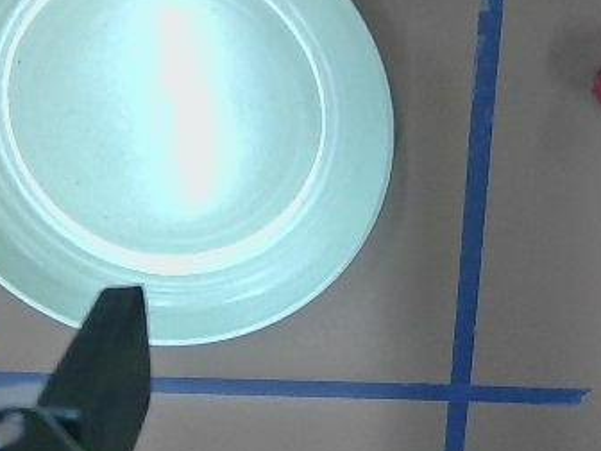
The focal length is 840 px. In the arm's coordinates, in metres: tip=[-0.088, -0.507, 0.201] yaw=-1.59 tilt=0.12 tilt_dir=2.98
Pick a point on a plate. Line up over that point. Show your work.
Plate: pixel (149, 99)
Going straight down, the gripper lands at: (381, 54)
Offset right in the image: about -0.098 m
Offset up in the image: about -0.022 m
Image right, in the arm's axes = (cos(yaw), sin(yaw)) = (cos(-1.59), sin(-1.59)) = (-0.019, -1.000)
Image up, in the arm's axes = (-sin(yaw), cos(yaw)) = (1.000, -0.019)
Move = offset right * image right + offset up * image up = -0.098 * (-0.019, -1.000) + (-0.022) * (1.000, -0.019) = (-0.020, 0.098) m
Goal = tip + move = (-0.088, -0.507) + (-0.020, 0.098) = (-0.108, -0.409) m
Distance to move = sqrt((-0.020)^2 + 0.098^2) = 0.100 m
Lined up already (within 0.02 m)? 0.100 >= 0.02, so no
